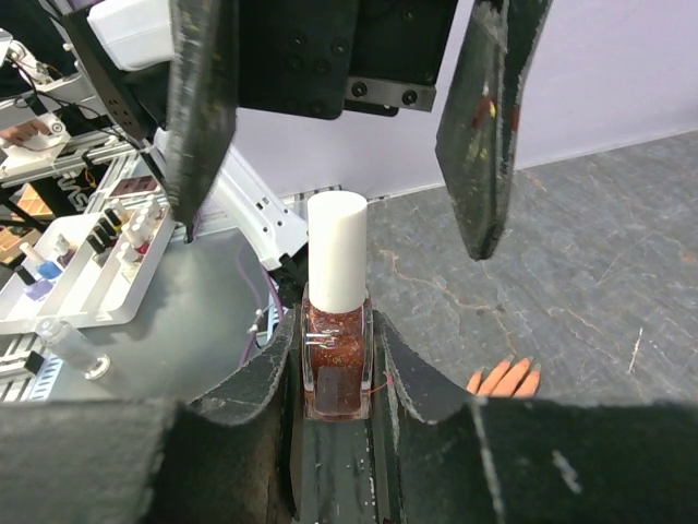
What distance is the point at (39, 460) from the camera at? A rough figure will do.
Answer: 3 centimetres
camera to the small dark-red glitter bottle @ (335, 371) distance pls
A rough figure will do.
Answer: 12 centimetres
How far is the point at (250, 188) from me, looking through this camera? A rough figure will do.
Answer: 47 centimetres
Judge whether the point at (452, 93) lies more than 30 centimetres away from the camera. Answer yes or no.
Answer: no
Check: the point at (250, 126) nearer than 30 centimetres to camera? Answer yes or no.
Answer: no
